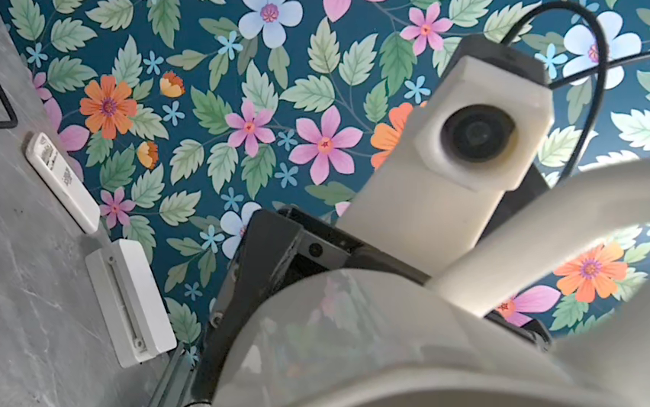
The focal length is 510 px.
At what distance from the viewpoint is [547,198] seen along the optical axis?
0.408ft

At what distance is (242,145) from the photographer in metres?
0.753

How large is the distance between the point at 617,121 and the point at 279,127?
17.23 inches

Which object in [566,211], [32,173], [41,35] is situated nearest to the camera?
[566,211]

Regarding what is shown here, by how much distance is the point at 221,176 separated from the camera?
75.6cm

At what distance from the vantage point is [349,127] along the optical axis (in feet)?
2.503

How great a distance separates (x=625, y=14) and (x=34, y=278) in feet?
2.555

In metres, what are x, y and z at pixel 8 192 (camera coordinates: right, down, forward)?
(-0.336, -0.012, 0.482)

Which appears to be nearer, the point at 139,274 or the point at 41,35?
the point at 139,274

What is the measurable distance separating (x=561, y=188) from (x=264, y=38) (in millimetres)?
664

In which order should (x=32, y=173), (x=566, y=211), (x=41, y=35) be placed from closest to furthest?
(x=566, y=211), (x=32, y=173), (x=41, y=35)

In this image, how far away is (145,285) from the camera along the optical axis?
601 mm

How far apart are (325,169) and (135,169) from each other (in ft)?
0.937

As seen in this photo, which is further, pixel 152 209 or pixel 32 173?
pixel 152 209

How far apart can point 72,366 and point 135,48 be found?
447 mm

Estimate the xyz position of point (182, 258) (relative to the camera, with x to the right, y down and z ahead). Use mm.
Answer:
(-225, 81, 769)

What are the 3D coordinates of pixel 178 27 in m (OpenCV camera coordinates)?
(-0.214, -0.238, 0.721)

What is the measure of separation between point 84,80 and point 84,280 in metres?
0.314

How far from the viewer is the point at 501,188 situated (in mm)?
202

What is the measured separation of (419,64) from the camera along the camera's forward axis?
2.485ft

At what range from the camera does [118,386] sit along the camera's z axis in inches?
21.34

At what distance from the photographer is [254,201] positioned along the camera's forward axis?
76.6cm

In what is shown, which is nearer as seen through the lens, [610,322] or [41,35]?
[610,322]
